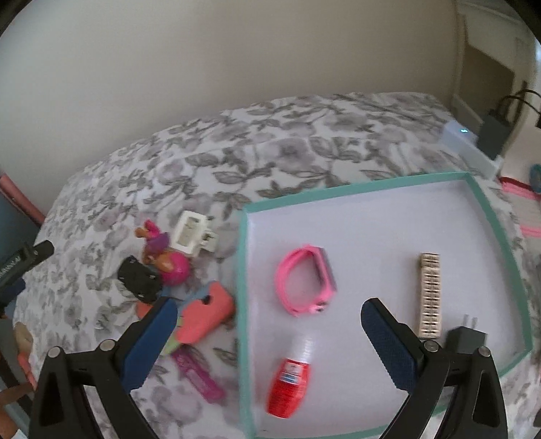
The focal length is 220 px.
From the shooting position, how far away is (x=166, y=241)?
0.752ft

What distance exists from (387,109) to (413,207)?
23.7 centimetres

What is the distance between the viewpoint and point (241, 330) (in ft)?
0.542

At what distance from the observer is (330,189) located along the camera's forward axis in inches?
8.85

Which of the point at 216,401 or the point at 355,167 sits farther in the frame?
the point at 355,167

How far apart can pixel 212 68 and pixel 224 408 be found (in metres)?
0.592

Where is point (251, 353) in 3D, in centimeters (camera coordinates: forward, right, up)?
(17.2, -1.7, -11.9)

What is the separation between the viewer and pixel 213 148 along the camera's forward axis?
37.5 centimetres

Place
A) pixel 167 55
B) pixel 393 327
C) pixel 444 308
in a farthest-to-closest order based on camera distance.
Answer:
pixel 167 55
pixel 444 308
pixel 393 327

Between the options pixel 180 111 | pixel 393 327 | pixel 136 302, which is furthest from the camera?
pixel 180 111

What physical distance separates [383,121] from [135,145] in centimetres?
60.5

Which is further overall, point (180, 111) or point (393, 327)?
point (180, 111)

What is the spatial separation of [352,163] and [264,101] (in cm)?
28.5

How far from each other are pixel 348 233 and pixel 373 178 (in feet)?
0.302

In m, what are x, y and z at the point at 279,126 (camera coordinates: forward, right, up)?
(0.366, 0.016, 0.164)

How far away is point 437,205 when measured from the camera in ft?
0.690

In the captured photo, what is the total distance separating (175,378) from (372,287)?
0.221 meters

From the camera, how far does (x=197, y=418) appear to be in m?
0.144

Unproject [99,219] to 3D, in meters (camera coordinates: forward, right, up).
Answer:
(0.352, -0.345, 0.007)

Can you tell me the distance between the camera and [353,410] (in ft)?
0.407

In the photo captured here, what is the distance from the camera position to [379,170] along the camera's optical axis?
26.4 cm

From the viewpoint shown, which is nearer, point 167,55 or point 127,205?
point 127,205

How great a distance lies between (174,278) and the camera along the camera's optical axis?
0.217 m
